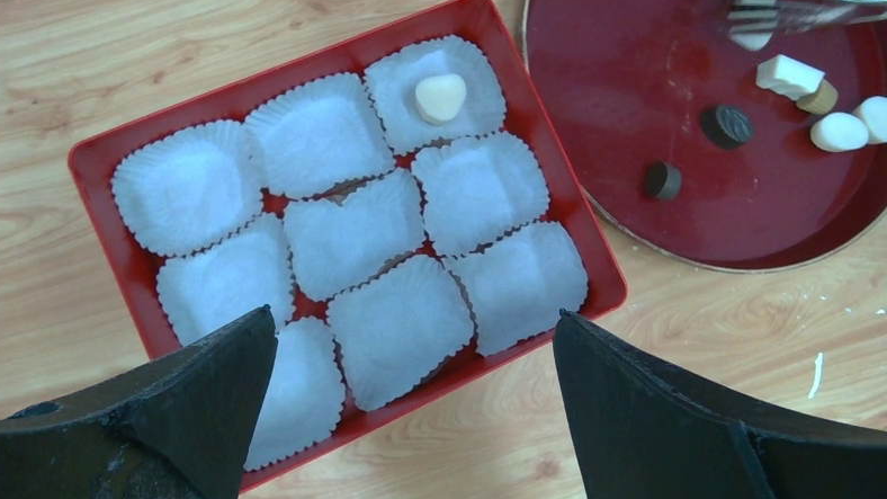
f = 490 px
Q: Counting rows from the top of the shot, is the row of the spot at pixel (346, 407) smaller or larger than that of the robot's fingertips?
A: larger
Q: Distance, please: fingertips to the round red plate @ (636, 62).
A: about 300 millimetres
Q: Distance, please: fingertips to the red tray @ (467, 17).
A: about 228 millimetres
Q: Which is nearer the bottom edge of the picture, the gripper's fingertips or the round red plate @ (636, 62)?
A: the gripper's fingertips
